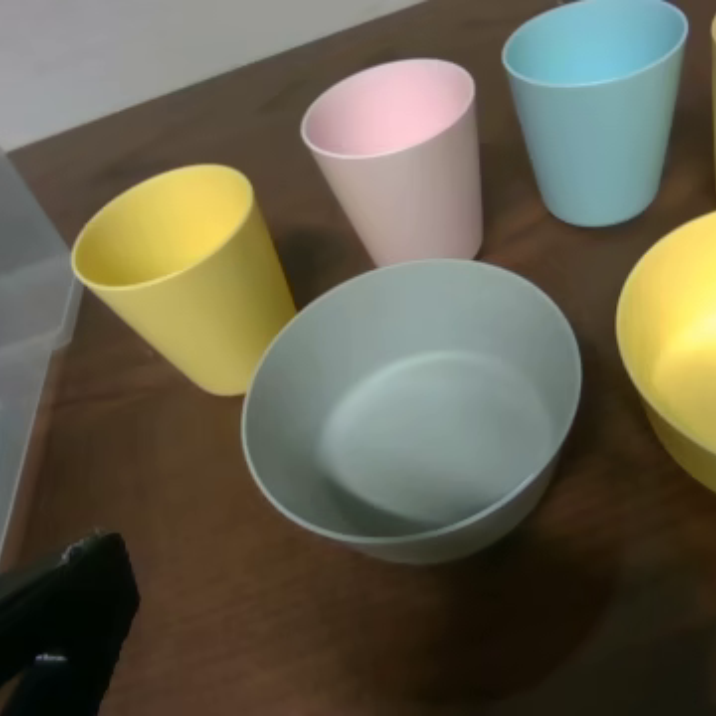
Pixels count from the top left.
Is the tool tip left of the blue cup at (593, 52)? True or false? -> True.
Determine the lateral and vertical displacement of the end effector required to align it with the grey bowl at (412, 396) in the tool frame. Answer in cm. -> 0.9 centimeters to the left; 5.9 centimeters down.
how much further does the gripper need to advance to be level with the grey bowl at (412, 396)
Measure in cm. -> 17.0 centimeters.
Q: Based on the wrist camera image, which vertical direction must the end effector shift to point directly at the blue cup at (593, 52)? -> Up.
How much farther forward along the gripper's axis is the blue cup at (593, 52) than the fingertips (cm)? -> 26.2 centimeters.
